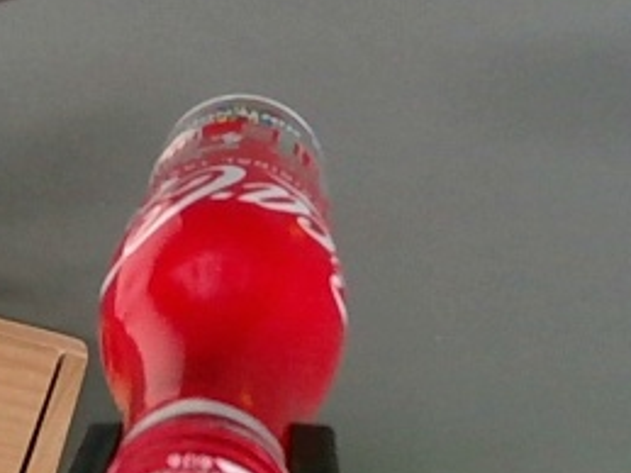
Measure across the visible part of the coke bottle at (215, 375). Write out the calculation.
Physical size ~ 4.4 cm
Endpoints: (107, 374), (333, 378)
Size in the image = sqrt((333 - 107)**2 + (378 - 374)**2) = 226 px
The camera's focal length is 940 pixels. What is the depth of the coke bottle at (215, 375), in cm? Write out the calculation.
Distance from the camera = focal length * physical size / size in the image = 940 * 4.4 / 226 = 18.3 cm
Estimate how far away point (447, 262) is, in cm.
58.1
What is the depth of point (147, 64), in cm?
52.8
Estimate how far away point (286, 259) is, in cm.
18.5
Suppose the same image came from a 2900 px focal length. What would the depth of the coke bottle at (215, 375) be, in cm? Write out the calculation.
Distance from the camera = focal length * physical size / size in the image = 2900 * 4.4 / 226 = 56.5 cm
